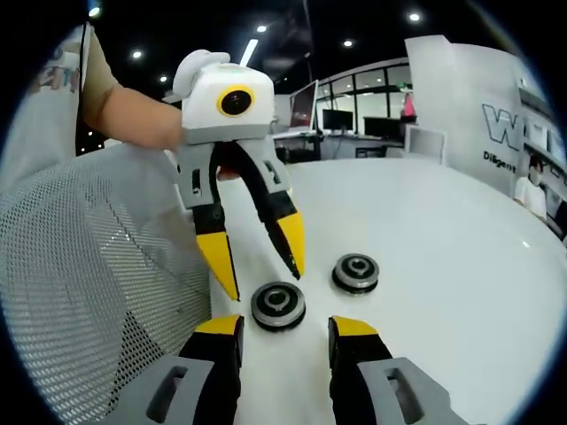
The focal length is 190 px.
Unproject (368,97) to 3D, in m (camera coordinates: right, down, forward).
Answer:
(1.618, -2.469, 2.762)

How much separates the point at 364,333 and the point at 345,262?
9.2 centimetres

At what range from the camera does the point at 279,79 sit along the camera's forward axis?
69.9 centimetres

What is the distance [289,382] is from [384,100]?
3.834 meters

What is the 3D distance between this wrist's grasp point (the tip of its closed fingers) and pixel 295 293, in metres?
0.015

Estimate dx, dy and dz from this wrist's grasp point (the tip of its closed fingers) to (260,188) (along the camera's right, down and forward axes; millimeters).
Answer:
(-24, -91, 22)

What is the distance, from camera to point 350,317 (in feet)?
0.436

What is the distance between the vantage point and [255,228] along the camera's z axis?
0.265 metres

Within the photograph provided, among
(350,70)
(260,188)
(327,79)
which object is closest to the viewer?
(260,188)

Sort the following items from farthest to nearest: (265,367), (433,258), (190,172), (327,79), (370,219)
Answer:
1. (327,79)
2. (370,219)
3. (433,258)
4. (190,172)
5. (265,367)

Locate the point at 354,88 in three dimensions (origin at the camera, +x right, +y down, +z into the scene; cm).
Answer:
(142.6, -282.5, 291.6)

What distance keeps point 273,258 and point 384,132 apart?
10.092ft

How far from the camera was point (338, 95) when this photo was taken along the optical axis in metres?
3.339

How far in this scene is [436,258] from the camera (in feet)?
0.575

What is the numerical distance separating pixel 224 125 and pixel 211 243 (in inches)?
3.42

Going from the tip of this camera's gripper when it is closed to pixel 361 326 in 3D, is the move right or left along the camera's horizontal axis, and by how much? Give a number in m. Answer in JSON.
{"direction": "right", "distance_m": 0.036}

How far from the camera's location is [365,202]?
32.9 centimetres

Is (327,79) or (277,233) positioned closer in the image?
(277,233)

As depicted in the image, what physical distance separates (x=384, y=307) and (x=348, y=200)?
236mm

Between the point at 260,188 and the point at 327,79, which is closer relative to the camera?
the point at 260,188

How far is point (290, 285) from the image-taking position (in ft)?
0.474

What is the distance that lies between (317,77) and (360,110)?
136.4 centimetres

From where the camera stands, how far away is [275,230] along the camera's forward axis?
143 millimetres

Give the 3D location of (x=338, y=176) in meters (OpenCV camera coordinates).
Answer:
(0.144, -0.130, 0.483)

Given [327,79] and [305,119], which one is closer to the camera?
[305,119]

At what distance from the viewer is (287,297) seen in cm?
13.2

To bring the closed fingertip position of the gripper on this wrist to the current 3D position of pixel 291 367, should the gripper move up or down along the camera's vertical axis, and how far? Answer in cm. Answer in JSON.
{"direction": "down", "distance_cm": 3.6}
